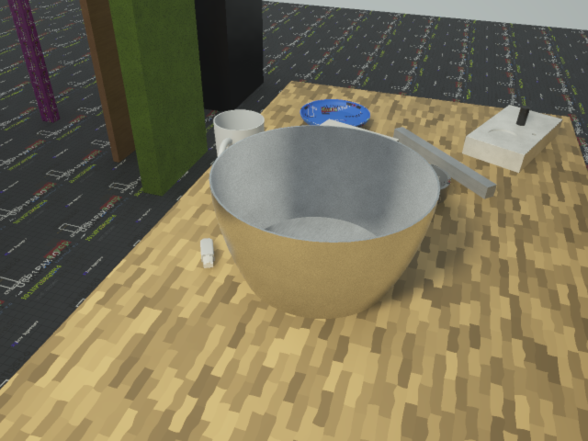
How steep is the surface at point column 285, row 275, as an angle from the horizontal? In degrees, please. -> 78
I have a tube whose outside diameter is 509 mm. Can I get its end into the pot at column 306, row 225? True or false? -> false
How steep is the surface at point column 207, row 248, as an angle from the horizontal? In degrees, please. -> 1
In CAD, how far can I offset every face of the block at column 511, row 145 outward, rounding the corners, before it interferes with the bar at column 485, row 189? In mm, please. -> 57
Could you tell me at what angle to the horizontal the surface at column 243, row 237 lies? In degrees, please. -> 84
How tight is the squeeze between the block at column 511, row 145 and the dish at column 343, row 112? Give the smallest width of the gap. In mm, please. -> 180
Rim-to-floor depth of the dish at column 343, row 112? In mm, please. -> 17
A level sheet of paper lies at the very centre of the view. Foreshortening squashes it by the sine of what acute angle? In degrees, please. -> 35
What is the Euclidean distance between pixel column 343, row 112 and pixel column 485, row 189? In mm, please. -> 360
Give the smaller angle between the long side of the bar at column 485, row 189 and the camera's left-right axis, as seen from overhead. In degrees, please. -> 62
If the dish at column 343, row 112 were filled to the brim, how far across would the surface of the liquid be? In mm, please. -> 131
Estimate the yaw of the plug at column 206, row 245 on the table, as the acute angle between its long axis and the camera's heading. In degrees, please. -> 12
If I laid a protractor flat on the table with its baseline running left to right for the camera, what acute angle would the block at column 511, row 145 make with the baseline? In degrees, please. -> 49
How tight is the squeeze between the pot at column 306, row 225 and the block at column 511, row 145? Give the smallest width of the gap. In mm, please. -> 291
